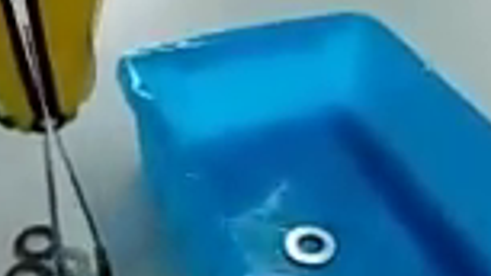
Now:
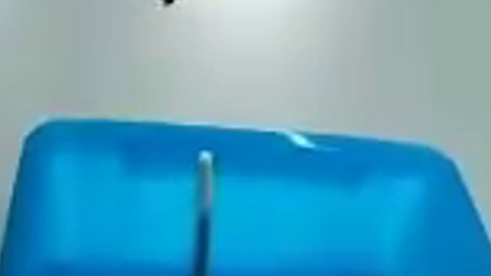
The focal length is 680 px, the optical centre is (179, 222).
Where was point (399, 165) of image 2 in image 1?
[340, 25]
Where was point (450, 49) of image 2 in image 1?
out of view
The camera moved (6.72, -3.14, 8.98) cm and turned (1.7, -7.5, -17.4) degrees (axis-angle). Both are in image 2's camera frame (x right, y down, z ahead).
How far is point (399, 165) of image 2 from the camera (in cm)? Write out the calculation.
In image 1: (340, 25)
Lens distortion: too large to triangulate
Estimated depth ≈ 19.1 cm
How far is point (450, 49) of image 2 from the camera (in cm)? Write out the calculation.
In image 1: out of view, so can't triangulate
Estimated depth ≈ 36.1 cm
